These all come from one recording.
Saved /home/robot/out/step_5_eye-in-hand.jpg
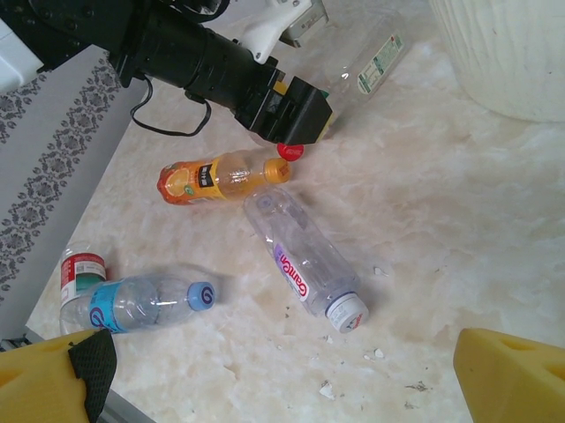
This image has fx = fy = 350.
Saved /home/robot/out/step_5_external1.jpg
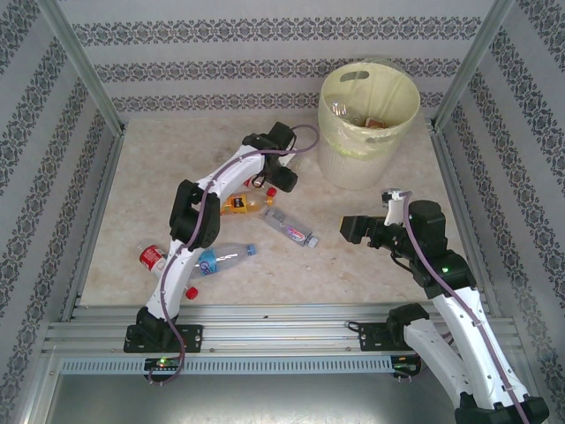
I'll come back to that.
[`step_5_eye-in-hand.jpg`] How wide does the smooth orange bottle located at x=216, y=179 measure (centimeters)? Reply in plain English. About 5.5cm.
